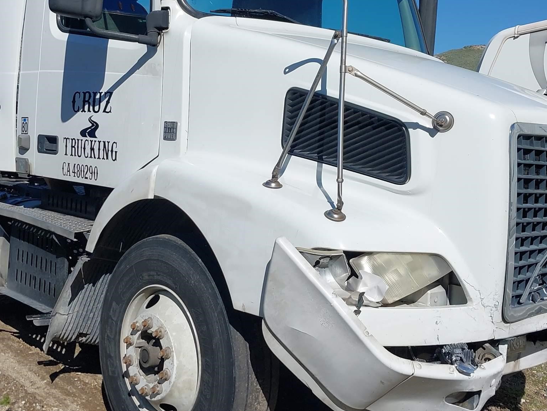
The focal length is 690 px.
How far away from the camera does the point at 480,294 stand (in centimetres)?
254

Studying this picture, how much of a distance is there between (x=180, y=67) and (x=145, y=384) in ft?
4.87

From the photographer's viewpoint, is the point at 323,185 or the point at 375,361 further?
the point at 323,185

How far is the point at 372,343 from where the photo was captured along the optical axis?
89.7 inches

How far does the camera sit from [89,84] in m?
3.84

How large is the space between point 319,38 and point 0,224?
2689 millimetres

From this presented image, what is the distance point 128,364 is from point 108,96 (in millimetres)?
1436

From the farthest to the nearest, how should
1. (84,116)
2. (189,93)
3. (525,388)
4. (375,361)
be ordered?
(525,388) > (84,116) > (189,93) > (375,361)

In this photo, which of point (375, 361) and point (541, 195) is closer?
point (375, 361)

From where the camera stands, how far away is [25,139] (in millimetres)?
4433

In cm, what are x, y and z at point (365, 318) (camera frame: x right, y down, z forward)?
(31, 38, 236)

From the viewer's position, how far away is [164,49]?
132 inches

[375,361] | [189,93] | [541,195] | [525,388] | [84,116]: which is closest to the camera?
[375,361]

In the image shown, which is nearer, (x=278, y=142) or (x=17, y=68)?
(x=278, y=142)

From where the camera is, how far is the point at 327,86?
2793 millimetres

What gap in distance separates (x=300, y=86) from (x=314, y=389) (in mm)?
1205

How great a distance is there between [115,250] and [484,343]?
195cm

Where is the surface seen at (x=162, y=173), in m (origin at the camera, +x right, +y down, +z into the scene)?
(-0.50, -0.15, 3.10)

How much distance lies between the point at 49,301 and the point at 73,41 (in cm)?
157

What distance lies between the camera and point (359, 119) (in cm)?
277

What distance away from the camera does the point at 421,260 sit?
2.58 m

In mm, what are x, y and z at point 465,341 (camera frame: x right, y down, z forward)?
(685, 480, 2516)

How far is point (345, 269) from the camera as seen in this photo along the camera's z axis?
2.47m
